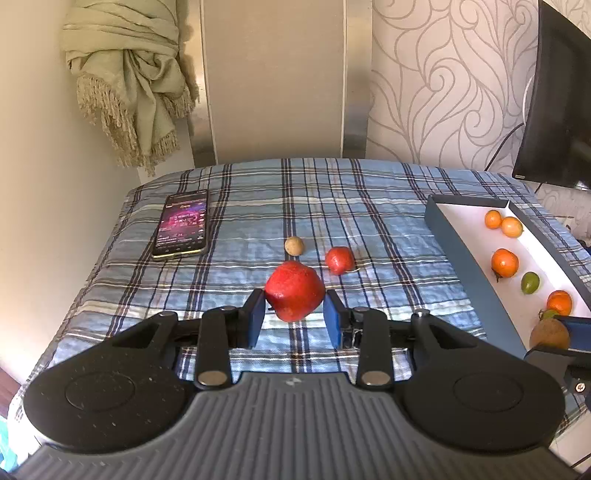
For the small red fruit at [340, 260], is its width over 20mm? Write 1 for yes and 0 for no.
1

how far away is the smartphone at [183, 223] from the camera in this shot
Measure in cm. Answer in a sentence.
From where the picture was taken, the smartphone at [183, 223] is about 37.5cm away.

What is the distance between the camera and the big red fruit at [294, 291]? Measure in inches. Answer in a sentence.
From where the picture was taken, the big red fruit at [294, 291] is about 5.6in away.

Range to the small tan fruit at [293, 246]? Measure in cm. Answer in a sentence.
The depth of the small tan fruit at [293, 246] is 32.2cm.

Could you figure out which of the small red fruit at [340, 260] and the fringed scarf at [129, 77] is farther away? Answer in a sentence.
Of the pair the small red fruit at [340, 260] and the fringed scarf at [129, 77], the one farther out is the fringed scarf.

